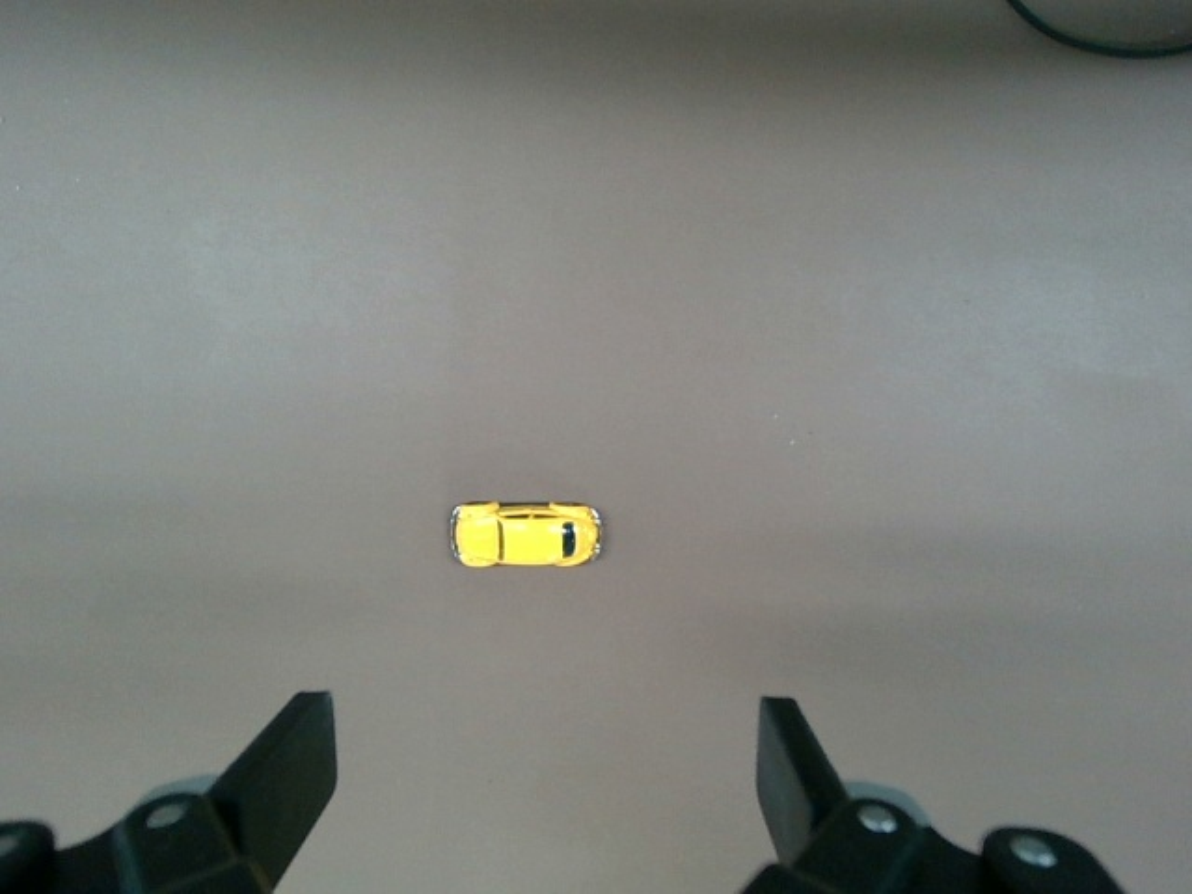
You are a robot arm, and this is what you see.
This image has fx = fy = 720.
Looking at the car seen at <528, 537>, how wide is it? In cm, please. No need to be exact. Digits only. 4
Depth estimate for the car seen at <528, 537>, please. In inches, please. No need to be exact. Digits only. 20
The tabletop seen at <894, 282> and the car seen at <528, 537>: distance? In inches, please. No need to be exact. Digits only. 13
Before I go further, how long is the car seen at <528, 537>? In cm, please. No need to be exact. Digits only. 11
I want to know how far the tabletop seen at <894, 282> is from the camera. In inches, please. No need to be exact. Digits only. 21
